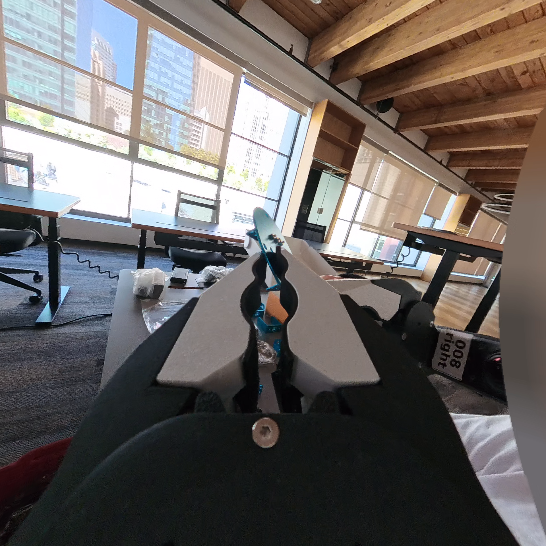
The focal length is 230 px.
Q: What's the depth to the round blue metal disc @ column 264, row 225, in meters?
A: around 0.137 m
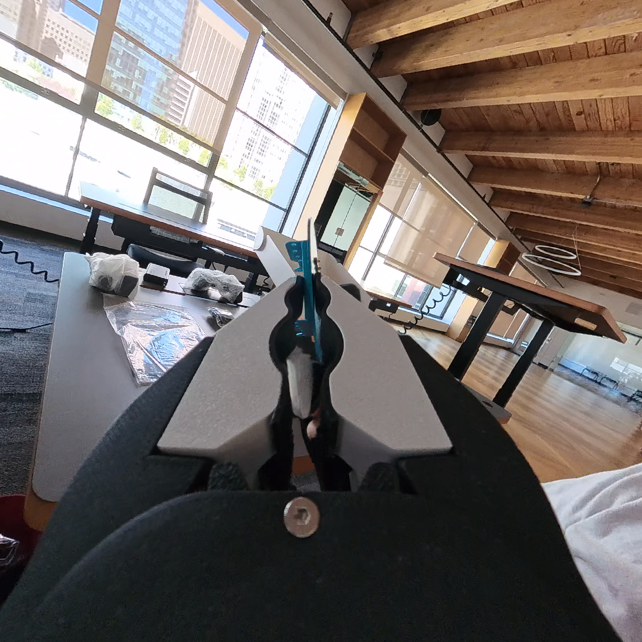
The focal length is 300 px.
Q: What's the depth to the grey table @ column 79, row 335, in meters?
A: around 0.452 m
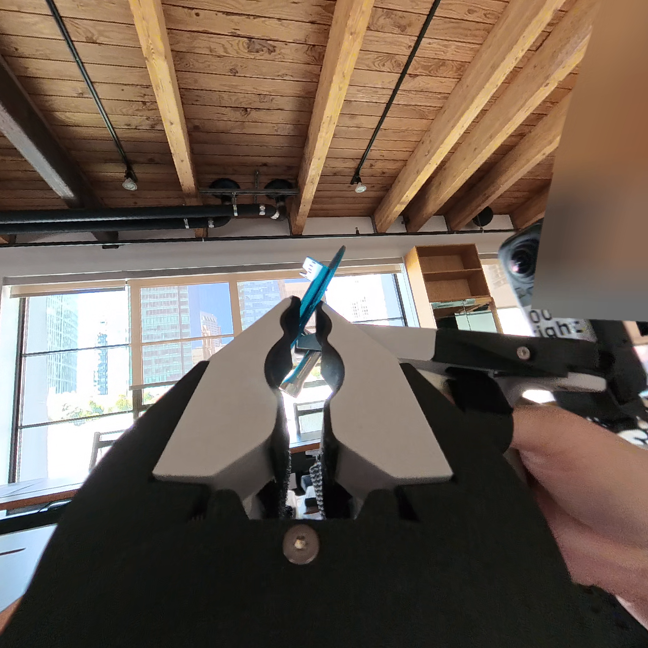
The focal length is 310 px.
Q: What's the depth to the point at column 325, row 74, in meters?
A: around 2.351 m
